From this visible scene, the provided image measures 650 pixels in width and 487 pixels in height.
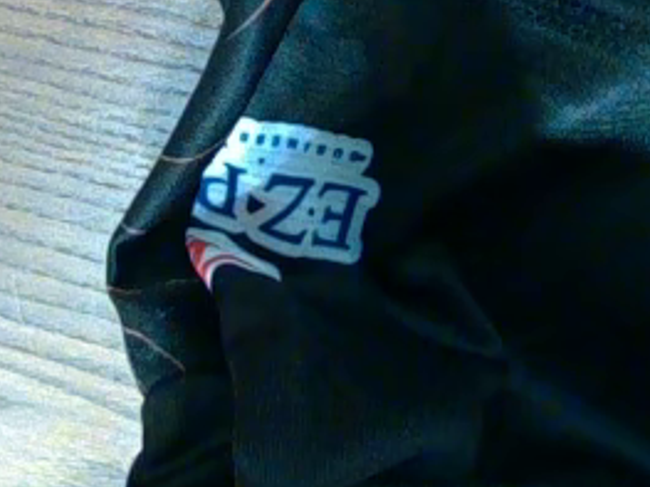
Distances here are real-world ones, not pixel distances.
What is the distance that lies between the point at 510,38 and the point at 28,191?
0.332 feet

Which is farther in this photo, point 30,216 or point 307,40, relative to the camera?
point 30,216

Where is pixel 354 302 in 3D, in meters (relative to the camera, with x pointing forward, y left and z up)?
(0.150, -0.005, -0.011)

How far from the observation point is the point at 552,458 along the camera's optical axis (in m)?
0.16

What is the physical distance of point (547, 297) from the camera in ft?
0.52

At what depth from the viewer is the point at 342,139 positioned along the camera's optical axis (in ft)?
0.48

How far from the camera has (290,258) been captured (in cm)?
14.9

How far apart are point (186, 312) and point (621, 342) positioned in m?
0.09

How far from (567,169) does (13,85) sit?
10.8cm

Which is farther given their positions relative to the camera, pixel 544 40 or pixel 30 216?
pixel 30 216

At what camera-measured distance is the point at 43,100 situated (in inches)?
6.19

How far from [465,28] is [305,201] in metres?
0.04

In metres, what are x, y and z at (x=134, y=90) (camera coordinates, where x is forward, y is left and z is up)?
(0.154, 0.037, 0.030)

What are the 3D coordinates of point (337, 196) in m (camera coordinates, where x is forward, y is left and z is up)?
(0.148, -0.002, 0.009)

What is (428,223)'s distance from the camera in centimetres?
15.3

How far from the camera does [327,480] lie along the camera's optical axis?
110 mm

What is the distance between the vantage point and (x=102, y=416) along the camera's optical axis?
0.624 ft

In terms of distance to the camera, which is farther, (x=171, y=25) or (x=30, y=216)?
(x=30, y=216)

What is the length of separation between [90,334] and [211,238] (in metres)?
0.05

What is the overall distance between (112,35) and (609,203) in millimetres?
97

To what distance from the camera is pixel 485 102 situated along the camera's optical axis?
0.473 ft
